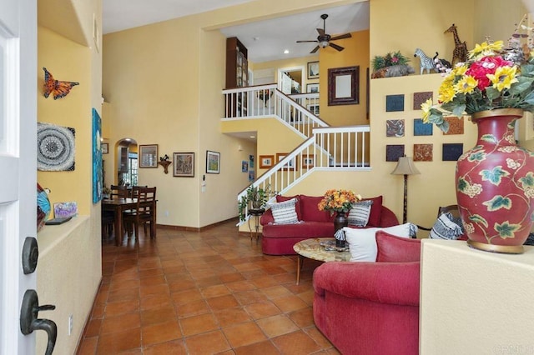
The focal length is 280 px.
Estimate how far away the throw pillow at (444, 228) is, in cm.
266.6
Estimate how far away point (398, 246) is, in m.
1.83
